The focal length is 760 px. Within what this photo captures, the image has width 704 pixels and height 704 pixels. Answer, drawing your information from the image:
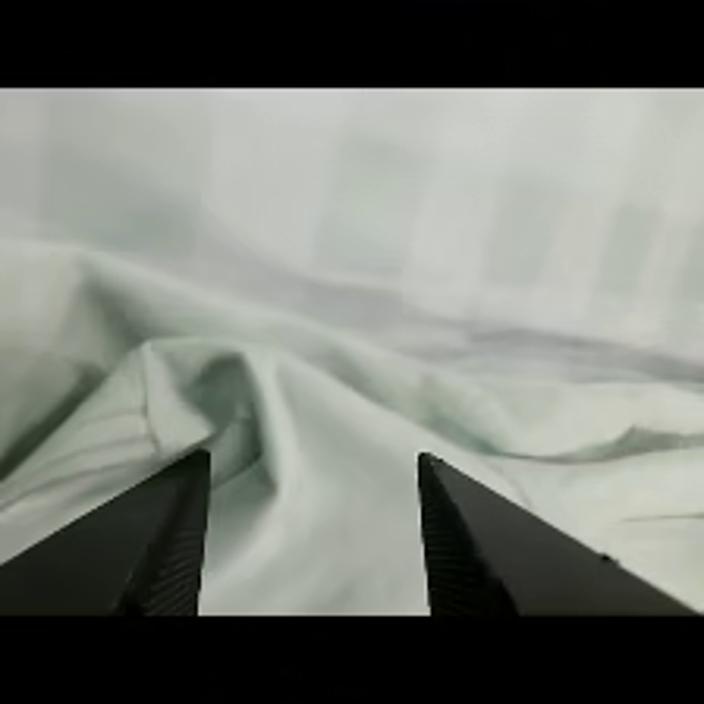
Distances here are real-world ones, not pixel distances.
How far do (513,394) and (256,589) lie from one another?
0.133m

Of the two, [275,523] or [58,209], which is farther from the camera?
[275,523]

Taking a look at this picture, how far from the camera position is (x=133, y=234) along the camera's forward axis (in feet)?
0.610

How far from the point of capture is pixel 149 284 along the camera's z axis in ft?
0.629

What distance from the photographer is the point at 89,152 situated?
0.556 ft

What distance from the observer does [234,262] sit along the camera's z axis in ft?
0.678

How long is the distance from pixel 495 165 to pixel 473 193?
0.041ft

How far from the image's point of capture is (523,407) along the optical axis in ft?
1.049

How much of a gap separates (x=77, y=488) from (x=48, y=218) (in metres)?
0.071

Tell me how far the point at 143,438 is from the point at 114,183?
0.068 meters

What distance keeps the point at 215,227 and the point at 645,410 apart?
286 mm

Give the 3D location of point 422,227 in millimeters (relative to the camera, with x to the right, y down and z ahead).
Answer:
(31, -45, 248)

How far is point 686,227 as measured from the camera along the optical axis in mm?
362

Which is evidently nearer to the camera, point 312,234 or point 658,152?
point 312,234

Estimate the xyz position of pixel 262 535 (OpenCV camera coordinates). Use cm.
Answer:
(-2.1, 5.6, 24.6)

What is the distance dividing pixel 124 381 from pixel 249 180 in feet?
0.204

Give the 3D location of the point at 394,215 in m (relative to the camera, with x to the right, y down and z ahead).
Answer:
(0.021, -0.047, 0.238)

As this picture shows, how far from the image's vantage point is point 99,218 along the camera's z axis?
177 millimetres

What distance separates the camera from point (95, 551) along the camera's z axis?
8.1 centimetres

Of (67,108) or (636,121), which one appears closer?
(67,108)

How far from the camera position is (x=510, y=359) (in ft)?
1.002
